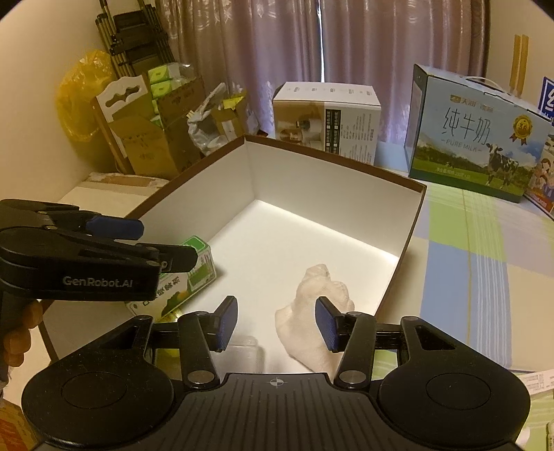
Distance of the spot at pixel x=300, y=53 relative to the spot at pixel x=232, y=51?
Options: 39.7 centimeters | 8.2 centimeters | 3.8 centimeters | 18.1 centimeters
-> 39.7 centimeters
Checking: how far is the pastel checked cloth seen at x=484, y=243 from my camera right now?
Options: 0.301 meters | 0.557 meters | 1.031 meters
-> 0.301 meters
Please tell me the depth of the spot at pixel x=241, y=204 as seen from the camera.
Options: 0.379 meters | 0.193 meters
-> 0.379 meters
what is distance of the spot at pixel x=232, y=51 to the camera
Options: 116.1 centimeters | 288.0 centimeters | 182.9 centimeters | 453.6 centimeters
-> 116.1 centimeters
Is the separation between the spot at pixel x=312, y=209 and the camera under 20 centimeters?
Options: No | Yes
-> No
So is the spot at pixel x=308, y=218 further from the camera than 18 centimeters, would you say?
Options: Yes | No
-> Yes
